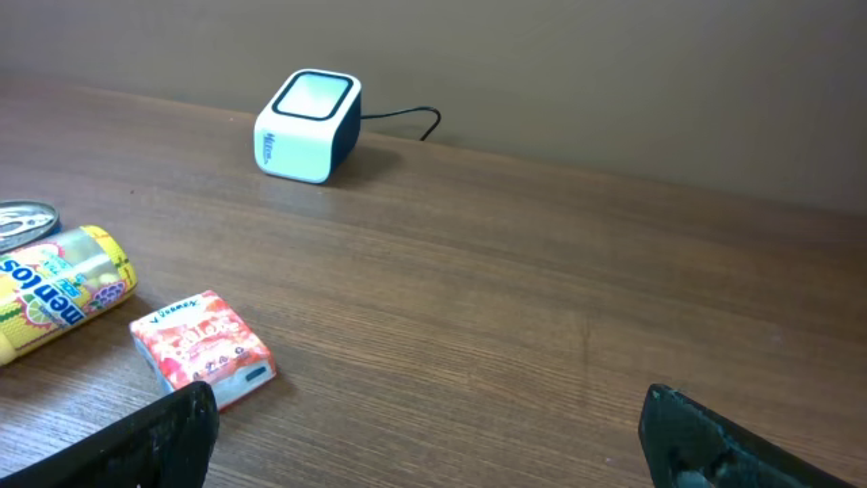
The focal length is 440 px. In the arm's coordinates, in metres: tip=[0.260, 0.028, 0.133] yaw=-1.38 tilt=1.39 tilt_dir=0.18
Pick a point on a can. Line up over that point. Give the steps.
Can: at (68, 277)
Spot straight below the gripper: below the picture
Error right in the picture ≈ -0.212 m
Error up in the picture ≈ 0.146 m
Picture right, in the arm's axes = (cos(yaw), sin(yaw)) = (cos(-1.38), sin(-1.38)) = (0.190, -0.982)
Picture up, in the arm's axes = (-sin(yaw), cos(yaw)) = (0.982, 0.190)
Move = error right × picture right + error up × picture up = -0.212 × (0.190, -0.982) + 0.146 × (0.982, 0.190) = (0.103, 0.236) m
Goal = tip + move = (0.260, 0.028) + (0.103, 0.236) = (0.363, 0.264) m
Distance to move = √(0.103² + 0.236²) = 0.257 m
Lined up before moving (within 0.02 m)? 0.257 ≥ 0.02, so no
